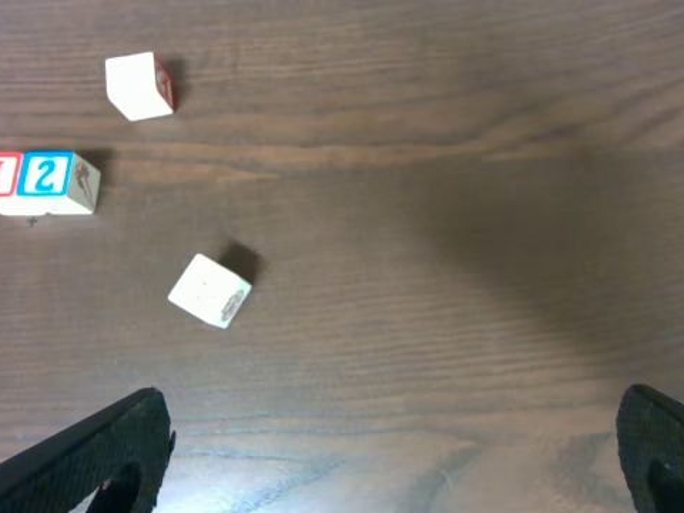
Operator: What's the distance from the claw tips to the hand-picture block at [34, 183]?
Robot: I'd put it at 284 millimetres.
